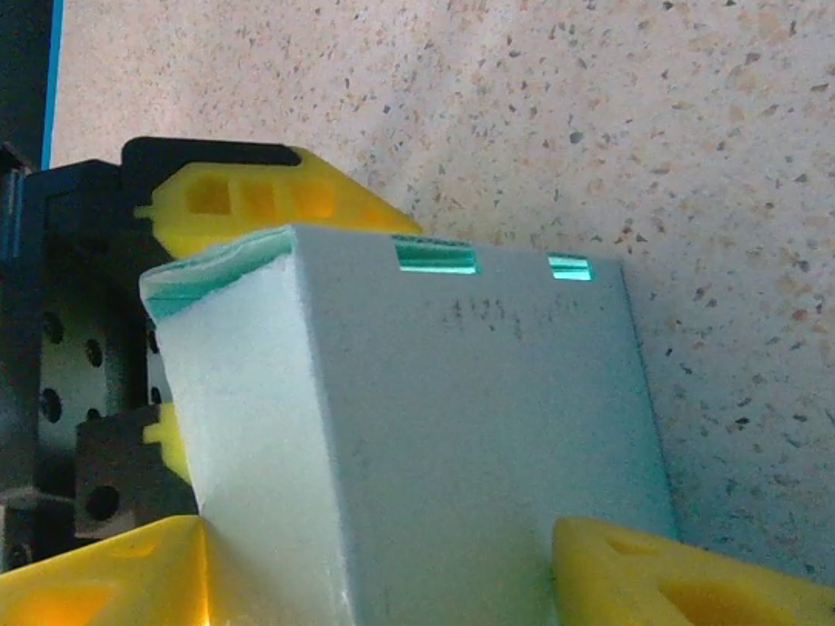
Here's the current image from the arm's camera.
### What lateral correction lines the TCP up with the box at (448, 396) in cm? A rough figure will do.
right by 1 cm

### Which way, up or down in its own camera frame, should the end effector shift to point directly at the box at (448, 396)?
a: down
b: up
b

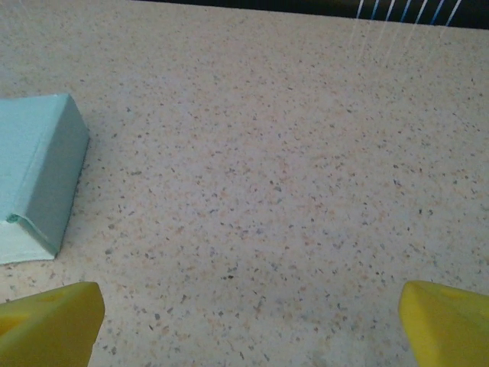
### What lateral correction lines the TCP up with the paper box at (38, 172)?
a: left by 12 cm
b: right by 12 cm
a

